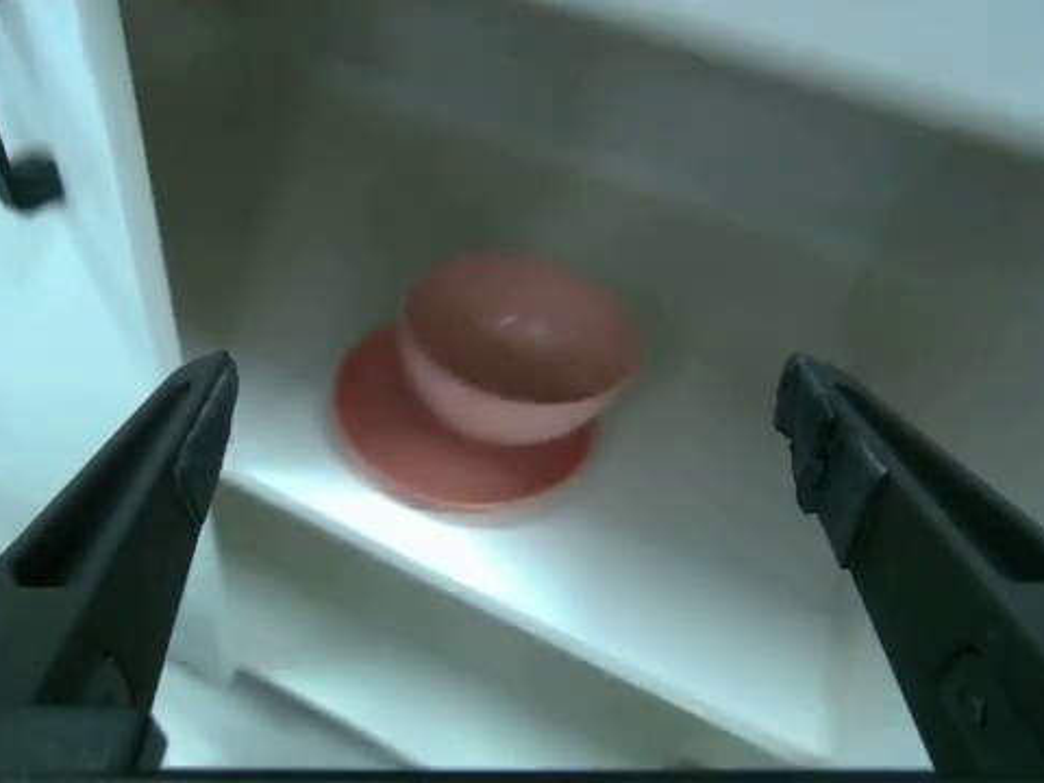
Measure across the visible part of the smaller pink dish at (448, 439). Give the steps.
Real span ≈ 13.9 cm
Edges: (338, 384), (548, 489)
Span in the image = √((548 - 338)² + (489 - 384)²) = 235 px
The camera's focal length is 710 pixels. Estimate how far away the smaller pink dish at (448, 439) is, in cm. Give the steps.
Depth = focal length · real span / span in the image = 710 · 13.9 / 235 = 42.0 cm
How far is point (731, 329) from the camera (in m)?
0.498
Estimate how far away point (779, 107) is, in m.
0.575
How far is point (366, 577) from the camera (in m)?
0.644
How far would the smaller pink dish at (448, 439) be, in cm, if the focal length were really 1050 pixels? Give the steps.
Depth = focal length · real span / span in the image = 1050 · 13.9 / 235 = 62.1 cm
